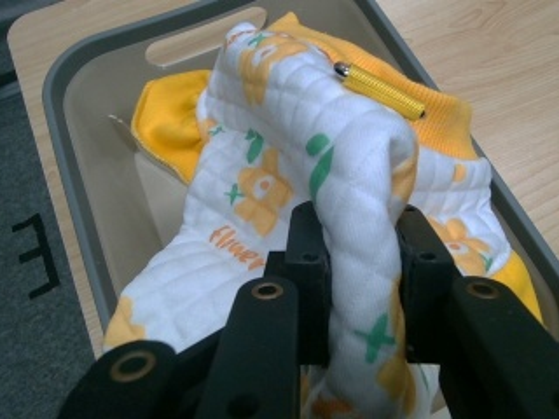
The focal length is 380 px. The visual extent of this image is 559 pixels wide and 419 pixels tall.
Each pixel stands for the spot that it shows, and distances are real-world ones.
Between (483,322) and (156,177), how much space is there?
10.45 inches

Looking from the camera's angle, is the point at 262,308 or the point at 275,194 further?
the point at 275,194

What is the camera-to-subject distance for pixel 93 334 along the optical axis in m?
0.258

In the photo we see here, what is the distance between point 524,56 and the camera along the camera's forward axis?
30.0 cm

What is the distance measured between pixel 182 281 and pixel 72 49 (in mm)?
178

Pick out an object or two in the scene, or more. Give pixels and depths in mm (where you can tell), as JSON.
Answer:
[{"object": "bin", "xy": [75, 79], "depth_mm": 233}, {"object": "small yellow ridged rod", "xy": [378, 89]}, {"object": "white quilted garment", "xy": [311, 164]}]

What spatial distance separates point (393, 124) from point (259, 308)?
4.8 cm

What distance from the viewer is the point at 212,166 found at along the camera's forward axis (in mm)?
158

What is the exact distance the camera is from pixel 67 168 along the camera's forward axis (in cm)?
19.9

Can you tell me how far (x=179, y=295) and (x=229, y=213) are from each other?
0.039 m

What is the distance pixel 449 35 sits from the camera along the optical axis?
0.314 metres

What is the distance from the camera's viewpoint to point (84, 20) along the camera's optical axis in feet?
1.173

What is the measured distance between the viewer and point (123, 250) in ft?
0.698

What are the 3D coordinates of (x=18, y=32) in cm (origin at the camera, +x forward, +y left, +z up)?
(35.8, 23.1, 15.8)

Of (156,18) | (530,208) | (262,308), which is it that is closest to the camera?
(262,308)

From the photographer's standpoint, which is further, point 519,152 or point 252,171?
point 519,152

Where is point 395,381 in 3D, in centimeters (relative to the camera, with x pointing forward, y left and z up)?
(7.9, -2.5, -3.7)

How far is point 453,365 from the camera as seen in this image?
0.071 m
